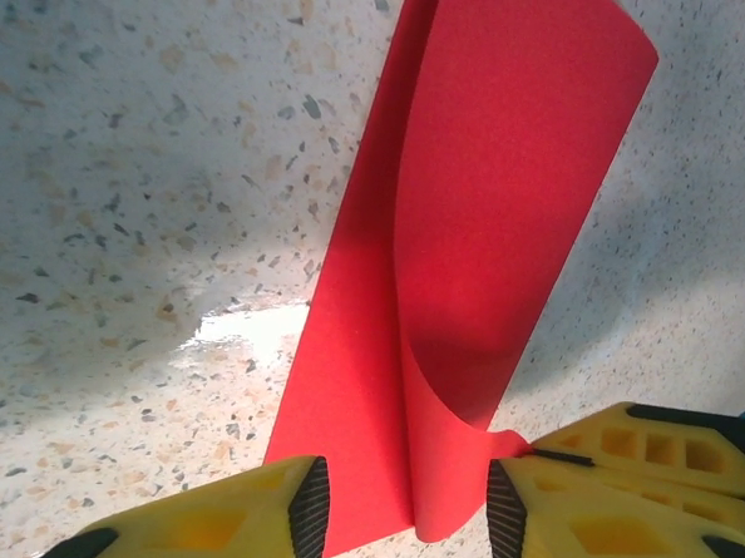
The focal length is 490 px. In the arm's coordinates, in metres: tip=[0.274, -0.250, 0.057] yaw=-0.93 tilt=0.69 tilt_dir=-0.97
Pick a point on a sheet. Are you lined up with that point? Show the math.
Sheet: at (489, 188)
Spot straight below the gripper: (292, 365)
Gap right in the picture: about 0.068 m
Gap up in the picture: about 0.034 m
Picture right, in the arm's axes = (cos(yaw), sin(yaw)) = (cos(-0.93), sin(-0.93)) = (0.598, -0.802)
Picture up, in the arm's axes = (-sin(yaw), cos(yaw)) = (0.802, 0.598)
Move = gap right * picture right + gap up * picture up = 0.068 * (0.598, -0.802) + 0.034 * (0.802, 0.598) = (0.068, -0.034) m
Goal = tip + move = (0.274, -0.250) + (0.068, -0.034) = (0.342, -0.284) m
Length of the move = sqrt(0.068^2 + (-0.034)^2) = 0.076 m
Lined up (within 0.02 m)? 0.076 >= 0.02, so no
